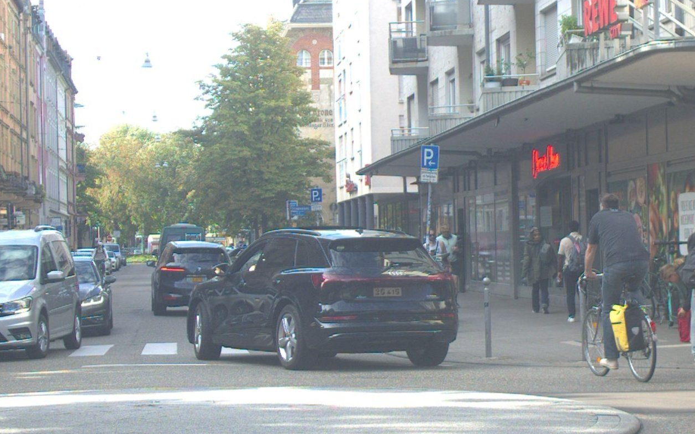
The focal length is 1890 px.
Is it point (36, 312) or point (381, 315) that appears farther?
point (36, 312)

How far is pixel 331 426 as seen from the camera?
1318cm

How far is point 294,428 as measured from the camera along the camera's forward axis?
42.6ft

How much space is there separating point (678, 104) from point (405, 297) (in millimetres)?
10724

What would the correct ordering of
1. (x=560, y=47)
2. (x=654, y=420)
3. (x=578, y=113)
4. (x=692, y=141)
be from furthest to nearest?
(x=560, y=47) → (x=578, y=113) → (x=692, y=141) → (x=654, y=420)

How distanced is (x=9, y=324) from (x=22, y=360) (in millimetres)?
564

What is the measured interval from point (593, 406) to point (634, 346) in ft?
11.8

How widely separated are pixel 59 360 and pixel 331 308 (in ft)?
16.4

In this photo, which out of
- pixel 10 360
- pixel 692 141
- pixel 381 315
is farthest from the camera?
pixel 692 141

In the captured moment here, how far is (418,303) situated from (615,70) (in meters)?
6.25

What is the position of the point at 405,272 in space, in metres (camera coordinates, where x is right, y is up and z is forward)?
(0.64, -0.61, 20.92)

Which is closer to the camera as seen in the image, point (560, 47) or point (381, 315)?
point (381, 315)

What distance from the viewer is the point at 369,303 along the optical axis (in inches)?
818

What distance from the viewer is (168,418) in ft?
44.6

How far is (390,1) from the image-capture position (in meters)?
72.3

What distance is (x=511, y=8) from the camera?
4274cm

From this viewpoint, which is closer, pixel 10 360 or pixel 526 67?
pixel 10 360

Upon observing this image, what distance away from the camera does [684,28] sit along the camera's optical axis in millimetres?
25477

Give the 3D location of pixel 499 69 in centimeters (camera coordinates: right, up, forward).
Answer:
(362, 348, 4525)

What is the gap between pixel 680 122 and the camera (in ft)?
97.9

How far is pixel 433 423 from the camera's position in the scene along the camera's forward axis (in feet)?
44.1

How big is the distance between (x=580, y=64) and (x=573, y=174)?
7.53 metres

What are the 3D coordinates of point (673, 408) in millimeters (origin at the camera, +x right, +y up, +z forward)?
(2594, -1515, 15116)
